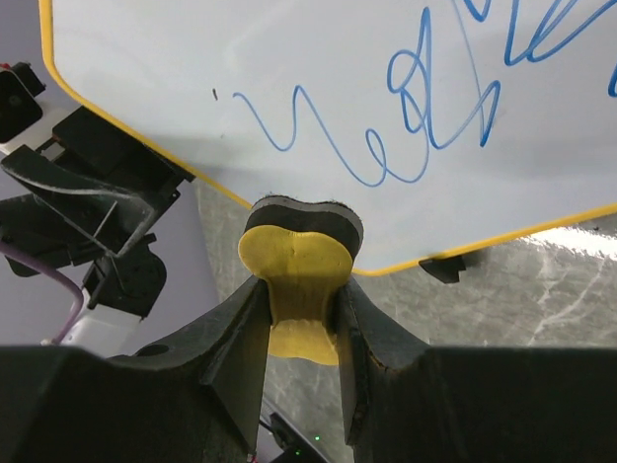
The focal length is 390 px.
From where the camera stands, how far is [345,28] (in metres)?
0.172

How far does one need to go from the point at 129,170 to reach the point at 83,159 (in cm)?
3.2

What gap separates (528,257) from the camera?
0.252 m

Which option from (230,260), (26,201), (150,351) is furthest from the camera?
(230,260)

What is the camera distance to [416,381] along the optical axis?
3.8cm

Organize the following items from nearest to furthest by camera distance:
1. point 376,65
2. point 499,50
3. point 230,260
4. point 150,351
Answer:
1. point 150,351
2. point 499,50
3. point 376,65
4. point 230,260

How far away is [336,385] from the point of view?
511 millimetres

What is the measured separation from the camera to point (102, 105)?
0.842ft

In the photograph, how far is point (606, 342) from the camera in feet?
0.749

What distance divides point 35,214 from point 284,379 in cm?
44.9

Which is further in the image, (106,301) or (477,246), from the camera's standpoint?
(106,301)

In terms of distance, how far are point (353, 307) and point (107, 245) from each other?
236 mm

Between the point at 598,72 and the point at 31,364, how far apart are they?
182 mm

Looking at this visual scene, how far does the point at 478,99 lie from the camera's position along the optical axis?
0.563 ft

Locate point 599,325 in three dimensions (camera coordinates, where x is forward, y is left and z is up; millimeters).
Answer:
(229, -177, -57)

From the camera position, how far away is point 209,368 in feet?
0.204

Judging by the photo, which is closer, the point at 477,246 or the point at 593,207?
the point at 593,207

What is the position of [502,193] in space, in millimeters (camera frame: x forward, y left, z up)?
(213, -109, 21)

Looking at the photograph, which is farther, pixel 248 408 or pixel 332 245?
pixel 332 245

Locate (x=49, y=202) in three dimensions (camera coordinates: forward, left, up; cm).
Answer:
(27.0, 17.9, 2.0)

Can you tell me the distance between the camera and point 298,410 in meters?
0.635

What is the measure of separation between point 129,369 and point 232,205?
56.1 cm

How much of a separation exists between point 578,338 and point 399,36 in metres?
0.216
